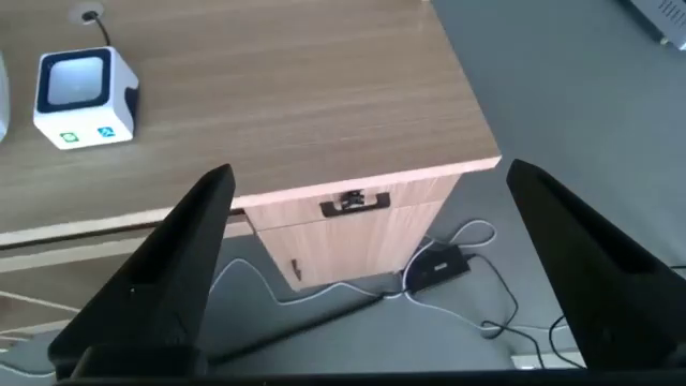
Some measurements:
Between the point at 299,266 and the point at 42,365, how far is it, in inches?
30.0 inches

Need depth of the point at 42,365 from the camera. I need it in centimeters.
88.7 centimeters

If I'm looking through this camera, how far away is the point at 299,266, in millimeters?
724 millimeters

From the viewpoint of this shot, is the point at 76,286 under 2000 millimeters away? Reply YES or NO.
YES

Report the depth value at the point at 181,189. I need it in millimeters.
402 millimeters

